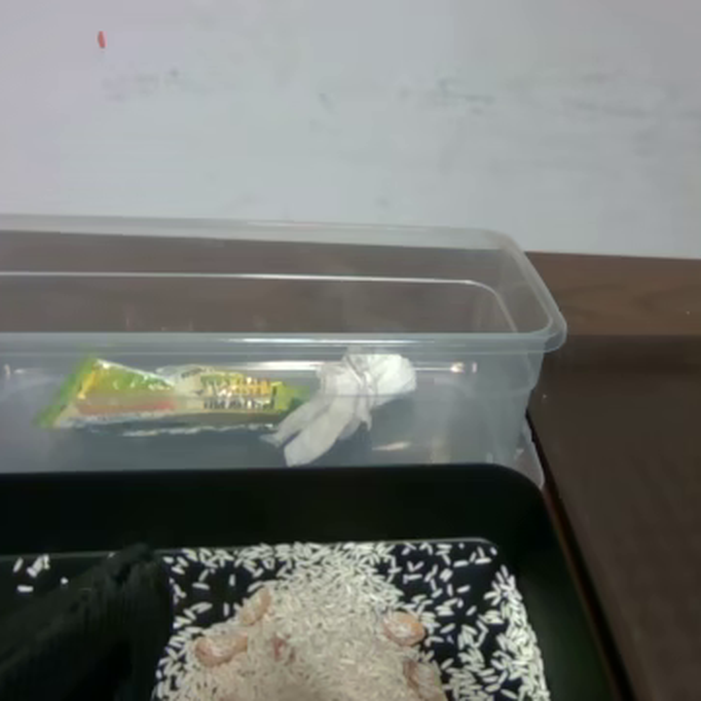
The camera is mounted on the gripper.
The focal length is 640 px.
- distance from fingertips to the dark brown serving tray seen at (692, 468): 30.6 centimeters
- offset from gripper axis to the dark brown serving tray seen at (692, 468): 14.5 centimeters to the right; 14.7 centimeters down
